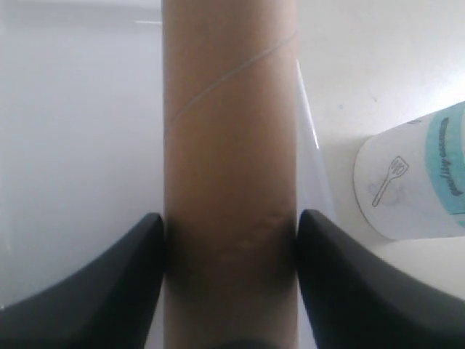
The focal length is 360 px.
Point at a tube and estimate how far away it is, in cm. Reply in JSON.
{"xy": [229, 145], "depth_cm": 9.8}
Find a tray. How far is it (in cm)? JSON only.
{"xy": [73, 145], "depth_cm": 17.4}
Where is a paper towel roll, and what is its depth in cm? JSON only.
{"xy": [414, 182], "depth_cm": 21.6}
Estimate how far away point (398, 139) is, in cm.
23.5
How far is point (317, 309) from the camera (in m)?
0.098
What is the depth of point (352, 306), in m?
0.073
